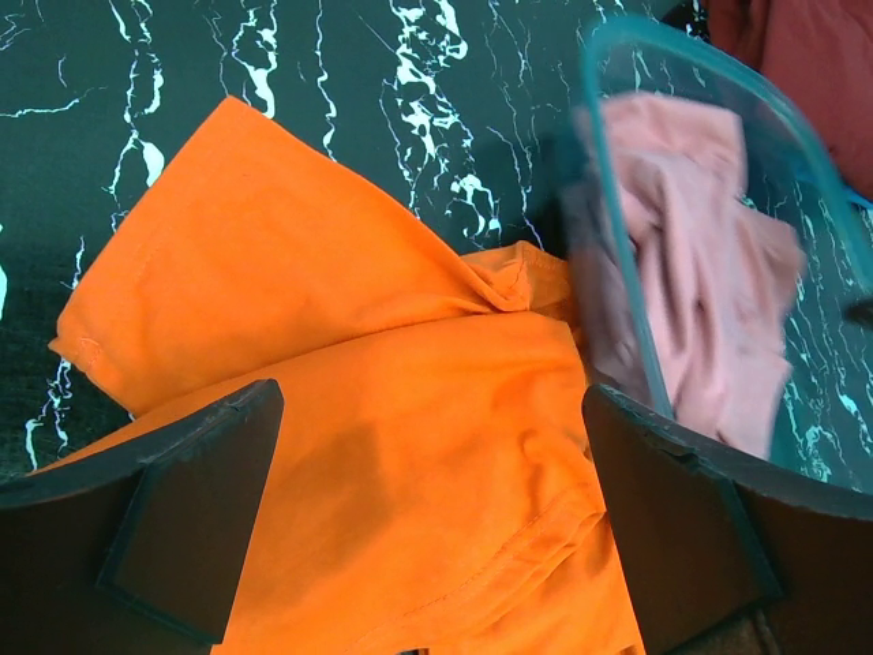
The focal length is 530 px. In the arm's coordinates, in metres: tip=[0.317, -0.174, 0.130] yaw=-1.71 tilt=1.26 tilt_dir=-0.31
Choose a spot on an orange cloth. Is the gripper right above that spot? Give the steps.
Orange cloth: at (431, 515)
Going straight down, the gripper lands at: (329, 444)
Error right in the image ≈ 0.046 m
Error up in the image ≈ -0.028 m
Image right, in the arm's axes = (cos(yaw), sin(yaw)) = (cos(-1.71), sin(-1.71)) = (-0.139, -0.990)
Image up, in the arm's axes = (-sin(yaw), cos(yaw)) = (0.990, -0.139)
Move = error right × image right + error up × image up = 0.046 × (-0.139, -0.990) + (-0.028) × (0.990, -0.139) = (-0.034, -0.042) m
Target = tip + move = (0.317, -0.174) + (-0.034, -0.042) = (0.283, -0.216) m
Distance to move = √((-0.034)² + (-0.042)²) = 0.054 m
Lined up (within 0.02 m)? 0.054 ≥ 0.02, so no
